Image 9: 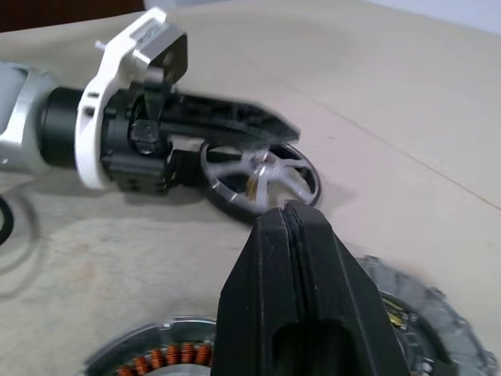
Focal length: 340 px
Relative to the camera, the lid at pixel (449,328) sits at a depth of 6 inches.
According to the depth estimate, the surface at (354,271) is 3 inches from the camera.
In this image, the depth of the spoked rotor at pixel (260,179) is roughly 9 inches.
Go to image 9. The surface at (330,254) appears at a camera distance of 3 inches.
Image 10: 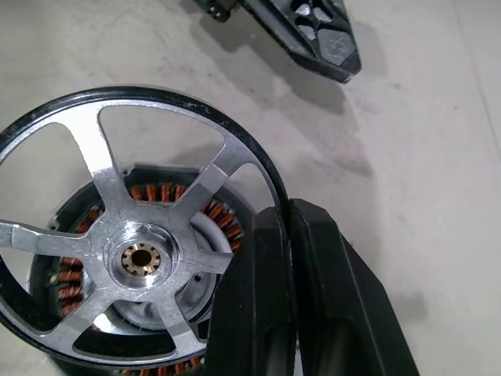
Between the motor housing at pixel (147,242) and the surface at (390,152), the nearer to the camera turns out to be the motor housing at pixel (147,242).
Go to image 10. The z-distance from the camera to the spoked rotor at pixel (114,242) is 3 inches.
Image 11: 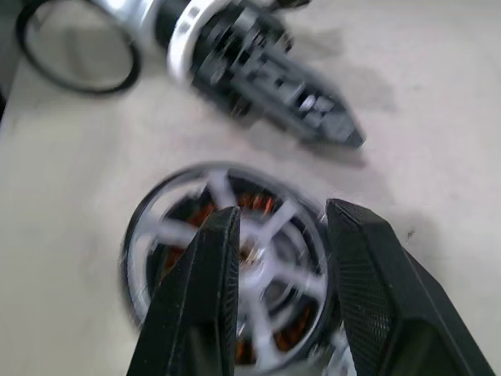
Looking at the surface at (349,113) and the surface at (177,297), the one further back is the surface at (349,113).
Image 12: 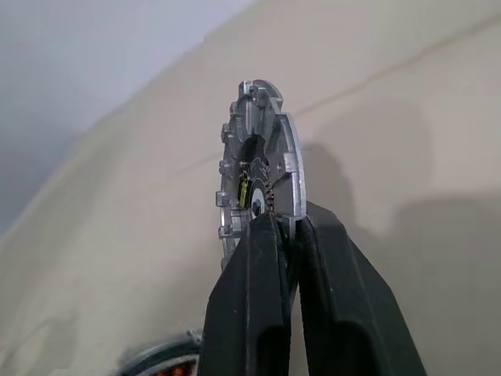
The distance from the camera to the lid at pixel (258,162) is 5 inches.
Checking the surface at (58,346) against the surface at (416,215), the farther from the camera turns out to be the surface at (58,346).
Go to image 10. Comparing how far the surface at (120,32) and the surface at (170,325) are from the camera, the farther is the surface at (120,32).
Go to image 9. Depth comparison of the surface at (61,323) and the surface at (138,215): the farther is the surface at (138,215).
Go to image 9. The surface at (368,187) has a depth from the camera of 9 inches.
